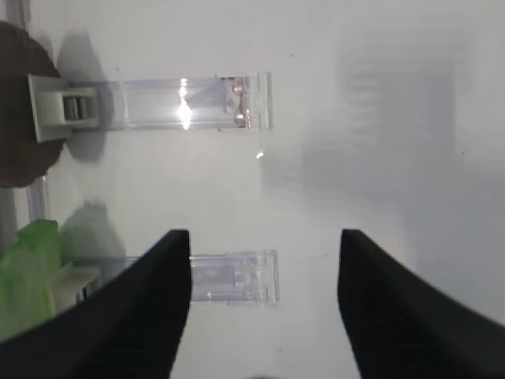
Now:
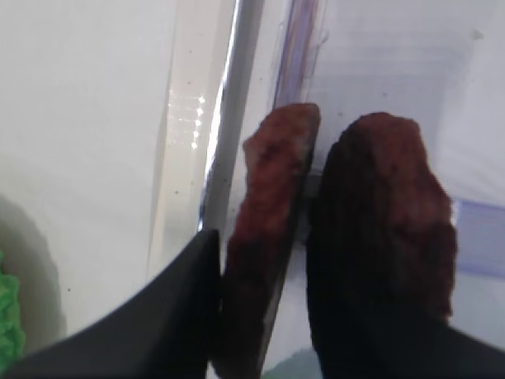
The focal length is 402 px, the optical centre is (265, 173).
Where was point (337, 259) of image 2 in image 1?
on the gripper
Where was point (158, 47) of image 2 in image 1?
out of view
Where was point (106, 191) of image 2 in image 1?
out of view
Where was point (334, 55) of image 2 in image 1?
[38, 4]
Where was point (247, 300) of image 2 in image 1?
out of view
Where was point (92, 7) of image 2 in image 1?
out of view
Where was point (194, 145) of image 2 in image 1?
out of view
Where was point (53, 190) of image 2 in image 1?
out of view
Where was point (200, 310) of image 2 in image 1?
on the gripper
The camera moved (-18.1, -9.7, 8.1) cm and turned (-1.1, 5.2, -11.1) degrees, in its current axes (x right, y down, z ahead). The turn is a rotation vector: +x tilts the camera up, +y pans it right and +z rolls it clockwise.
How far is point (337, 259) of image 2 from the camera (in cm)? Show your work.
In image 1: it moves with the camera, so can't triangulate
Depth by eye: about 9.8 cm
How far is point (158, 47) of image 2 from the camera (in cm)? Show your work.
In image 1: out of view, so can't triangulate
Depth by eye: about 17.3 cm
